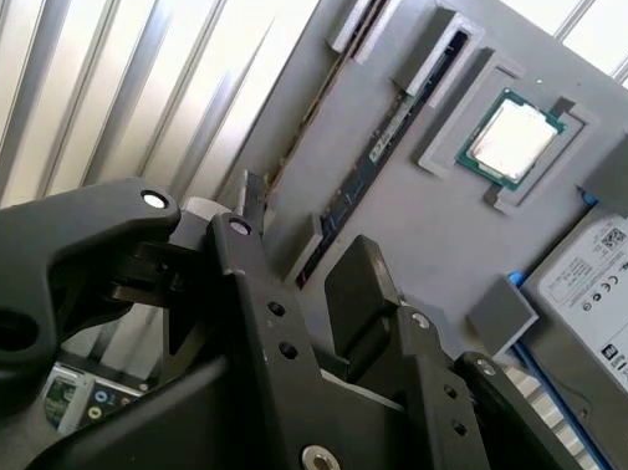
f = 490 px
Query: Looking at this photo, what's the depth of the silver hard drive seen at 621,296 (centimetres)?
Result: 22.7 centimeters
Query: Looking at this photo, what's the depth of the spot at pixel 554,323 (centimetres)?
Result: 25.1 centimeters
Query: Looking at this photo, what's the depth of the spot at pixel 76,323 (centimetres)?
Result: 9.0 centimeters
Query: Looking at this photo, what's the depth of the processor chip seen at 510,139 (centimetres)?
Result: 23.2 centimeters
Query: Looking at this photo, what's the depth of the spot at pixel 184,76 (centimetres)?
Result: 22.2 centimeters
Query: Looking at this photo, what's the depth of the spot at pixel 253,313 (centimetres)?
Result: 8.3 centimeters
Query: What's the camera's distance to the spot at pixel 604,88 (centimetres)?
Result: 23.7 centimeters
Query: If I drew a straight line from the silver hard drive seen at 621,296 to the processor chip seen at 510,139, how long would it be (centimetres)?
Result: 8.6 centimeters
